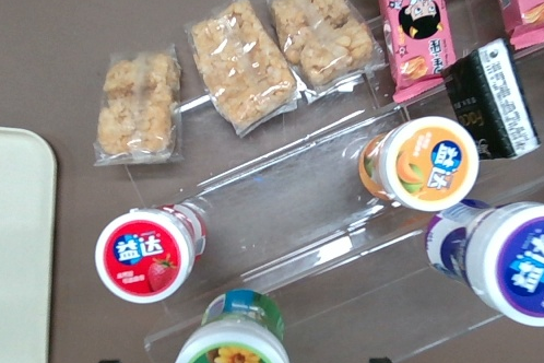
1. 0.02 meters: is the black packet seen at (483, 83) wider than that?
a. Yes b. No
a
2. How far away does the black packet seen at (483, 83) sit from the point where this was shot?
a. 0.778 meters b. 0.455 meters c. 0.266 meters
c
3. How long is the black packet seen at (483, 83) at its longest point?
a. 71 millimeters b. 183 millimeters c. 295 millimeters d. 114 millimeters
a
